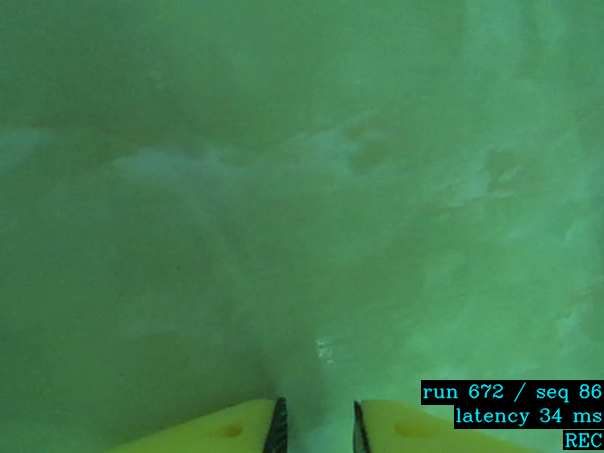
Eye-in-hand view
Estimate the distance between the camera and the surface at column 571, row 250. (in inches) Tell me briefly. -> 4.7 in or so.
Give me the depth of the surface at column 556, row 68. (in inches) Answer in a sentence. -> It's 4.1 in away.
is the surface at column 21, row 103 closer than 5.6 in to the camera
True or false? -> true
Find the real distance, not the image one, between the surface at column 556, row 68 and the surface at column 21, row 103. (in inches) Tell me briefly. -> About 3.5 in.
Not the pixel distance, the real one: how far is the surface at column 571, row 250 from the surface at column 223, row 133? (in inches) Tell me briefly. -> approx 3.1 in
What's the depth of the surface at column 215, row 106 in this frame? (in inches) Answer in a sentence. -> I'd say 3.1 in.
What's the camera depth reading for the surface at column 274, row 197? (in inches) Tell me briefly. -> Around 3.4 in.
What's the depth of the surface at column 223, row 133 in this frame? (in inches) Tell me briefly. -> 3.1 in.
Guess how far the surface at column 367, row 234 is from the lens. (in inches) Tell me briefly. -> Close to 3.7 in.
